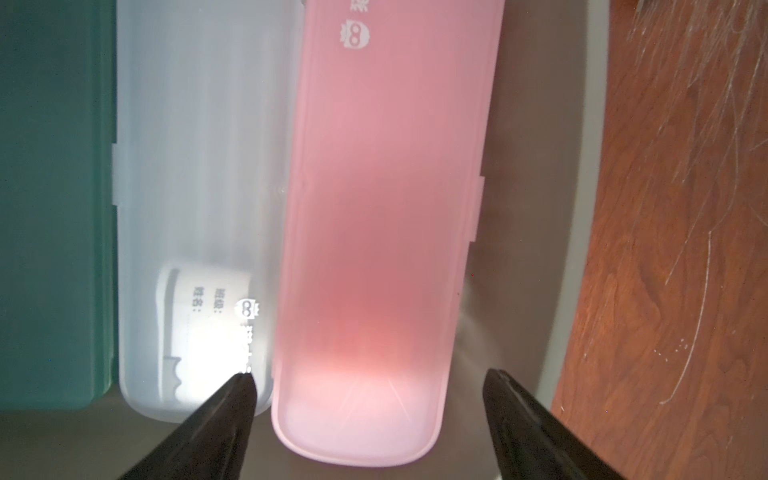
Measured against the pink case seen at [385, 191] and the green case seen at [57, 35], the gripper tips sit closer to the pink case.
